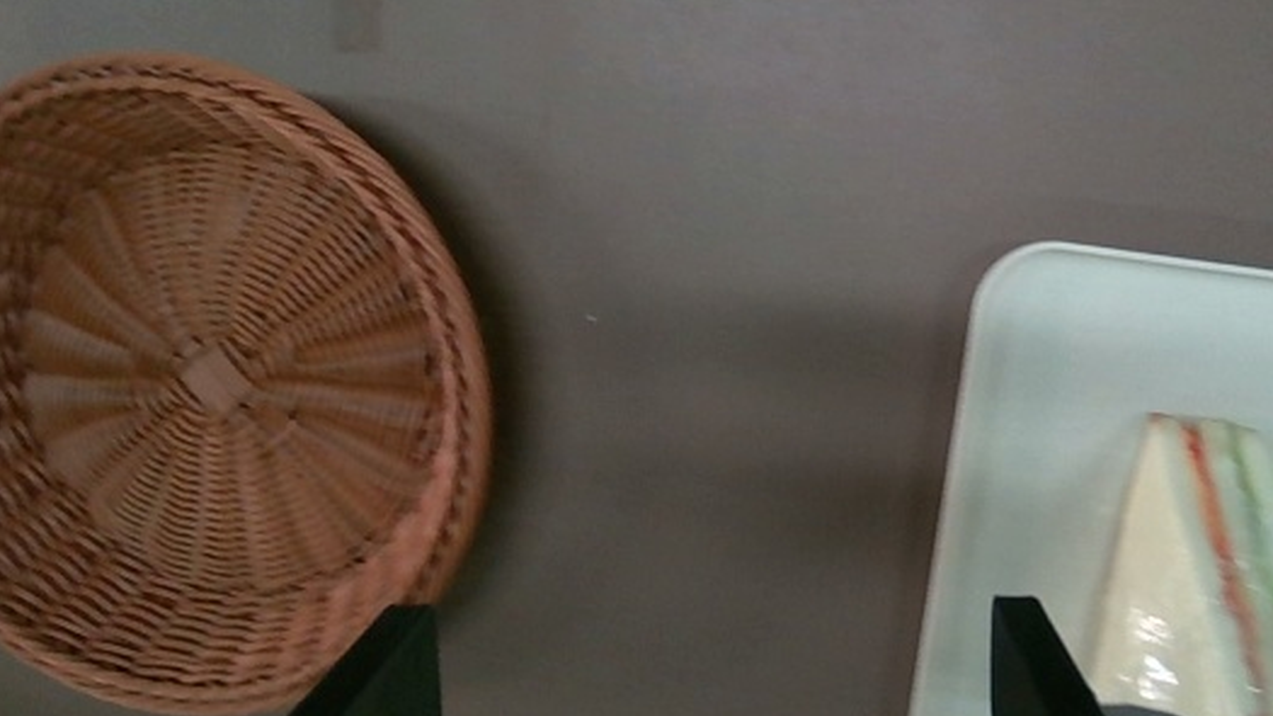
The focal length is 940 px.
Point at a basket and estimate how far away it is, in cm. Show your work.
Location: (246, 394)
Edges: (242, 74), (242, 712)
Span in pixels = 712 - 74 = 638 px
True span: about 28.0 cm
Distance = focal length * true span / span in pixels = 940 * 28.0 / 638 = 41.3 cm
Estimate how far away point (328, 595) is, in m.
0.444
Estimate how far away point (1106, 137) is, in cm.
40.6
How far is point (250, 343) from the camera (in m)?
0.446
